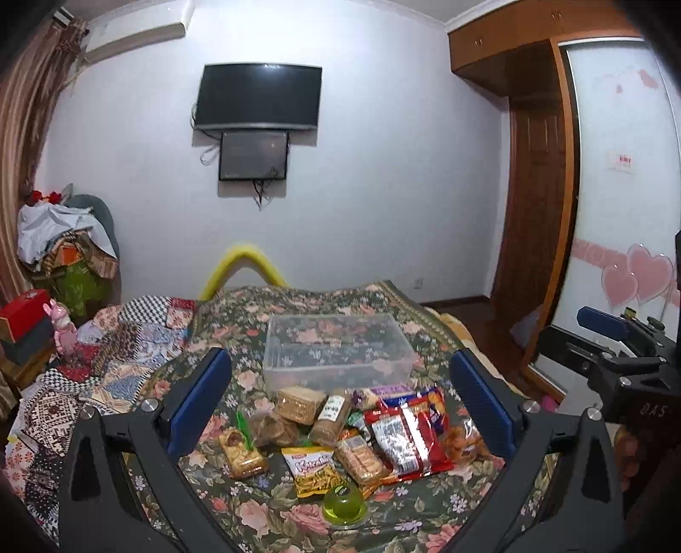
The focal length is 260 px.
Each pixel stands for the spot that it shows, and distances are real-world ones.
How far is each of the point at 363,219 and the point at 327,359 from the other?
1.301 m

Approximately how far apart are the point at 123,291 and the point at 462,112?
2808mm

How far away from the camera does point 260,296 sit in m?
0.781

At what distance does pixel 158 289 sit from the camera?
1.371 metres

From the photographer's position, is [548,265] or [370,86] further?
[548,265]

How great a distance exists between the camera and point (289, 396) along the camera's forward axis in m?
0.325

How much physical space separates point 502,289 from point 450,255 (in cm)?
64.0

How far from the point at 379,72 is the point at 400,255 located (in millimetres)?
1328

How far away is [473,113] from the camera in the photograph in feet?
5.468

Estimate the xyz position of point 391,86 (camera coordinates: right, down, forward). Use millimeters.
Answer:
(342, -1291, 1424)

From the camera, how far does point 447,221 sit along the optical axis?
189.7 cm

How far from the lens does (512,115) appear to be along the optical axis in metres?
1.654

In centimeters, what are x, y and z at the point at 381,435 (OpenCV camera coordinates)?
(5.1, 20.3, 28.6)

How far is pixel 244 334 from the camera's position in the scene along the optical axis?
54.2cm

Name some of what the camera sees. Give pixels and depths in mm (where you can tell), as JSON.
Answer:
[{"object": "yellow foam arch", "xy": [243, 255], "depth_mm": 1482}, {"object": "patchwork quilt", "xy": [107, 366]}, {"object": "floral cover", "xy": [272, 518]}, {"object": "green jelly cup", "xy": [344, 504]}, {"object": "red packet", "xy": [404, 440], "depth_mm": 273}, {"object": "yellow packet", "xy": [312, 468], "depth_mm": 248}]

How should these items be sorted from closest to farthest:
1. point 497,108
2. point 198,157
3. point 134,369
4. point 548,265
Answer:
point 134,369, point 198,157, point 548,265, point 497,108

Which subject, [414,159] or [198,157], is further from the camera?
[414,159]

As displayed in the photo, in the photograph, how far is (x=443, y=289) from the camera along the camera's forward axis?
211.1 cm
